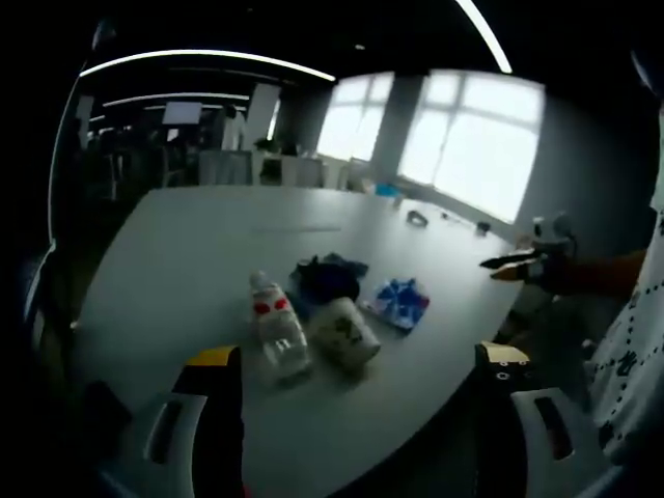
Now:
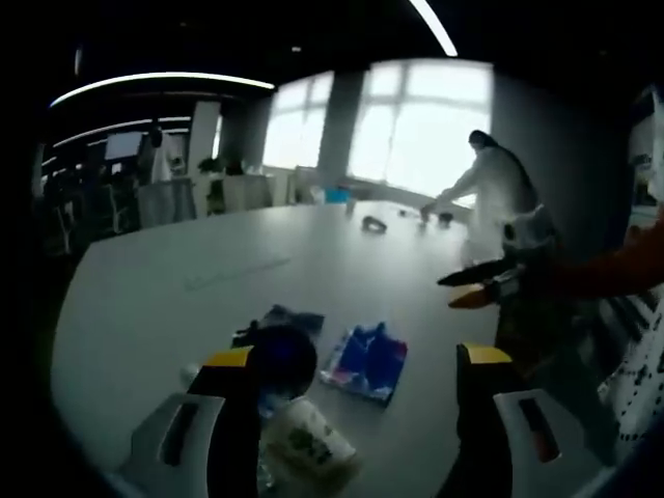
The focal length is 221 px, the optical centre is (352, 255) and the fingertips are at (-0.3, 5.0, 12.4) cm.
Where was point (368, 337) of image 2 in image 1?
[401, 285]
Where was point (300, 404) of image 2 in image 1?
[347, 302]
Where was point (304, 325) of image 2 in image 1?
[352, 268]
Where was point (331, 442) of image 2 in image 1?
[364, 331]
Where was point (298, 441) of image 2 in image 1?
[341, 325]
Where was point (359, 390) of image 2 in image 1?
[388, 318]
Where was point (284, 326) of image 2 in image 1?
[338, 265]
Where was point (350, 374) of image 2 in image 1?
[383, 305]
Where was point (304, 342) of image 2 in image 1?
[352, 278]
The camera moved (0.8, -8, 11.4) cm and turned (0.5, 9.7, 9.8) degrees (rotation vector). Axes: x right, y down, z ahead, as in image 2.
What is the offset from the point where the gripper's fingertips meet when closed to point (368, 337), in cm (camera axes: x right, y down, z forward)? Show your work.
Match in image 1: (401, 285)
Lens distortion: too large to triangulate
Depth by eye ≈ 34.9 cm
Right of the camera ≈ 2.8 cm
Down from the camera ≈ 13.7 cm
Offset = (right, down, depth) - fingertips = (2.8, 13.7, 34.9) - (-0.3, 5.0, 12.4) = (3.1, 8.7, 22.5) cm
Between the fingers? no
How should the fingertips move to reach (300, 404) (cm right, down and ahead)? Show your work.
Match in image 1: (347, 302)
Lens distortion: too large to triangulate
Depth by eye ≈ 18.3 cm
Right of the camera ≈ -5.3 cm
Down from the camera ≈ 15.1 cm
Offset = (right, down, depth) - fingertips = (-5.3, 15.1, 18.3) - (-0.3, 5.0, 12.4) = (-5.0, 10.1, 5.9) cm
Between the fingers? no
